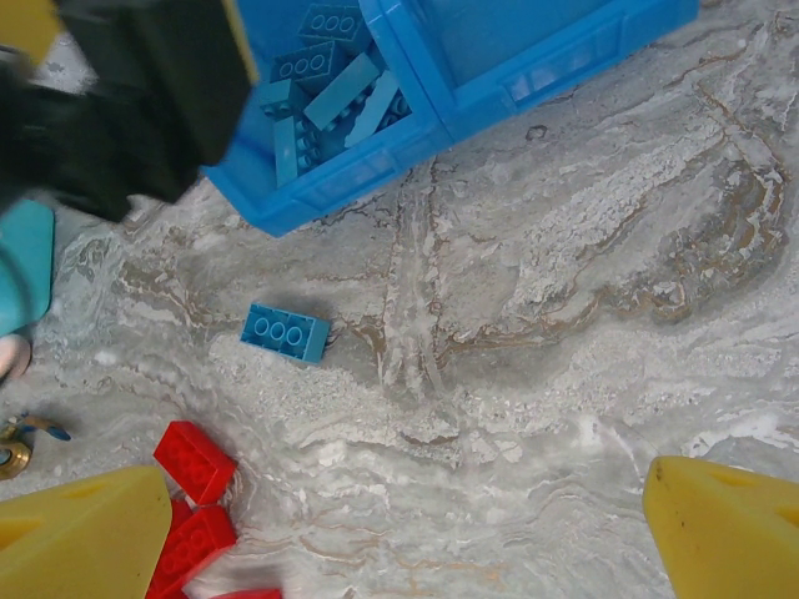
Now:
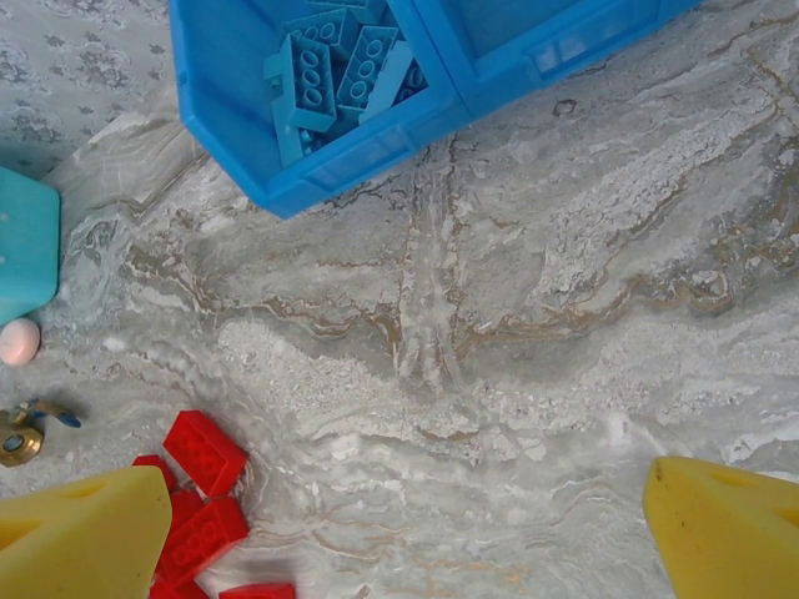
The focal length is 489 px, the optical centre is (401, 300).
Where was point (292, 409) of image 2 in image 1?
[281, 418]
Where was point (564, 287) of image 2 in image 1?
[538, 298]
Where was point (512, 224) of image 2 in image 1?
[489, 239]
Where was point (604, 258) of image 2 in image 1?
[574, 271]
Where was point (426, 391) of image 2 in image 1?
[409, 398]
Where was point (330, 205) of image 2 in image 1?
[318, 223]
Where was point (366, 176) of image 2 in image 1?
[354, 196]
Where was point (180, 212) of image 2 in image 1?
[173, 230]
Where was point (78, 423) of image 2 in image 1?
[67, 437]
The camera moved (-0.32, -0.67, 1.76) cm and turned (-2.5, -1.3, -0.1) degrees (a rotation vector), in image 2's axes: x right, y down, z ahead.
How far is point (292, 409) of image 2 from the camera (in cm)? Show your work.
In image 1: (281, 418)
Lens distortion: small
Corrected for the turn = (281, 418) rotated by (2.5, 1.3, 0.1) degrees = (294, 395)
Shift in y = 395 - 409 = -14 px
Pixels from centre = 395 - 300 = 95 px
Depth = (focal length × move down - pixels from centre × move ahead) / shift = (489 × (-0.67) - 95 × 1.76) / (-14) = (-327.63 - 167.2) / (-14) = -494.83 / (-14) = 35.3 cm
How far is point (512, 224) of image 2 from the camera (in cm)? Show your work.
In image 1: (489, 239)
Lens distortion: small
Corrected for the turn = (489, 239) rotated by (2.5, 1.3, 0.1) degrees = (501, 217)
Shift in x = 501 - 512 = -11 px
Pixels from centre = 501 - 401 = 100 px
Depth = (focal length × move right - pixels from centre × move ahead) / shift = (489 × (-0.32) - 100 × 1.76) / (-11) = (-156.48 - 176) / (-11) = -332.48 / (-11) = 30.2 cm
